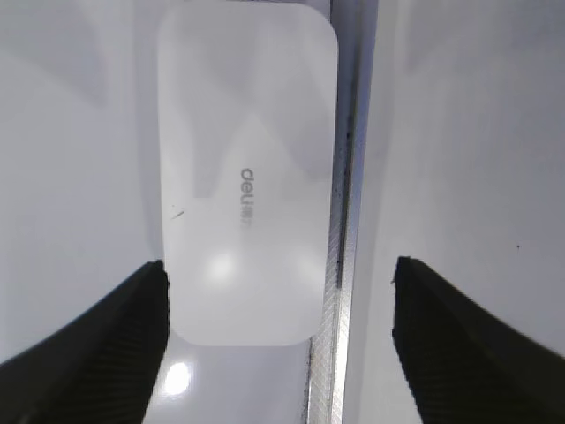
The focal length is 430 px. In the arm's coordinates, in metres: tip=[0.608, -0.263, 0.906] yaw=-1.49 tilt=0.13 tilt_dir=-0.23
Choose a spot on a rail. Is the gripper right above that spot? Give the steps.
Rail: pixel (349, 177)
Where the gripper would land: (271, 216)
Error right in the image ≈ 0.037 m
Error up in the image ≈ 0.009 m
Image right, in the arm's axes = (cos(yaw), sin(yaw)) = (cos(-1.49), sin(-1.49)) = (0.081, -0.997)
Image up, in the arm's axes = (-sin(yaw), cos(yaw)) = (0.997, 0.081)
Move = error right · image right + error up · image up = 0.037 · (0.081, -0.997) + 0.009 · (0.997, 0.081) = (0.012, -0.036) m
Goal = tip + move = (0.608, -0.263) + (0.012, -0.036) = (0.620, -0.299) m
Length of the move = √(0.012² + (-0.036)²) = 0.038 m
Lined up (within 0.02 m)? 0.038 ≥ 0.02, so no
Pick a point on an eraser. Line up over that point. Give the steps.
Eraser: pixel (247, 177)
Where the gripper would land: (271, 216)
Error right in the image ≈ -0.010 m
Error up in the image ≈ 0.017 m
Image right, in the arm's axes = (cos(yaw), sin(yaw)) = (cos(-1.49), sin(-1.49)) = (0.081, -0.997)
Image up, in the arm's axes = (-sin(yaw), cos(yaw)) = (0.997, 0.081)
Move = error right · image right + error up · image up = -0.010 · (0.081, -0.997) + 0.017 · (0.997, 0.081) = (0.016, 0.011) m
Goal = tip + move = (0.608, -0.263) + (0.016, 0.011) = (0.624, -0.252) m
Length of the move = √(0.016² + 0.011²) = 0.019 m
Lined up already (within 0.02 m)? 0.019 < 0.02, so yes
